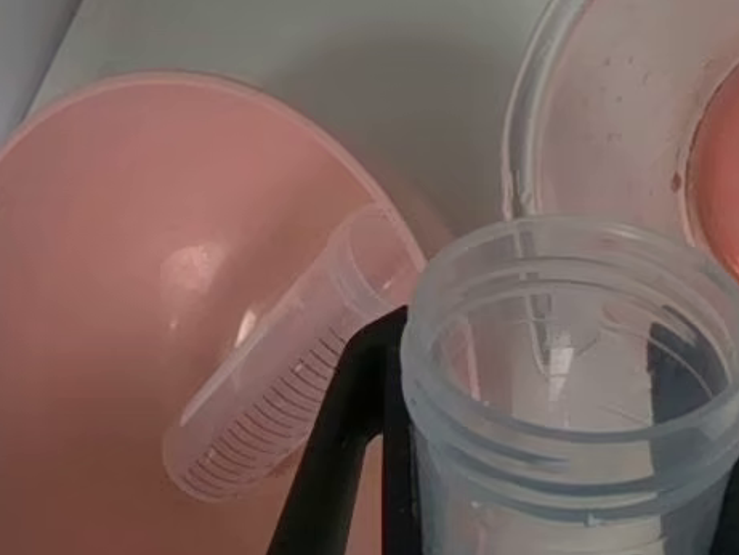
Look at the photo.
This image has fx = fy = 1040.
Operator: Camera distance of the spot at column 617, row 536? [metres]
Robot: 0.091 m or so.
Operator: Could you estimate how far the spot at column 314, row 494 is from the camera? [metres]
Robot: That's 0.097 m.
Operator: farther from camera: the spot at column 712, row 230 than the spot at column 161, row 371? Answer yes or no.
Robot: no
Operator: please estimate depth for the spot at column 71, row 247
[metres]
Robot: Looks like 0.272 m.
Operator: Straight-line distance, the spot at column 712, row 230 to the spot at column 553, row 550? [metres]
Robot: Around 0.165 m.
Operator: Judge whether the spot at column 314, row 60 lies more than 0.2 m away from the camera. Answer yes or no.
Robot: yes
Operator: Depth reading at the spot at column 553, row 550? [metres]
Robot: The spot at column 553, row 550 sits about 0.093 m away.
